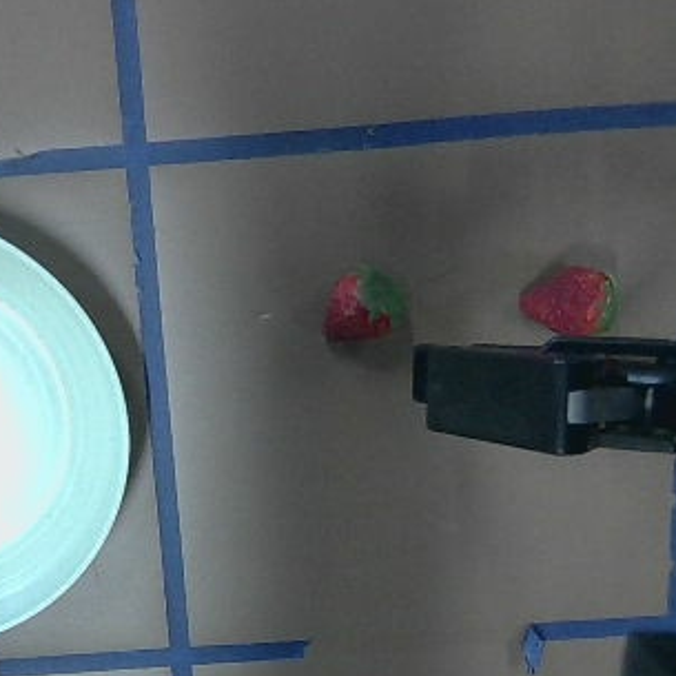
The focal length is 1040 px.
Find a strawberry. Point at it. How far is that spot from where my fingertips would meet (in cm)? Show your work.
Where the fingertips would meet: pixel (307, 664), depth ≈ 15.9 cm
Strawberry: pixel (577, 300), depth ≈ 42.9 cm
Forward = object depth − fingertip depth = 42.9 − 15.9 = 27.0 cm
Right of the fingertips ≈ 13.1 cm
Down from the fingertips ≈ -8.5 cm
Distance = √(forward² + right² + down²) = √(27.0² + 13.1² + (-8.5)²) = 31.2 cm
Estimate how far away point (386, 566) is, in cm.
48.9
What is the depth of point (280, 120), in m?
0.43
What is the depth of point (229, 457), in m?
0.47
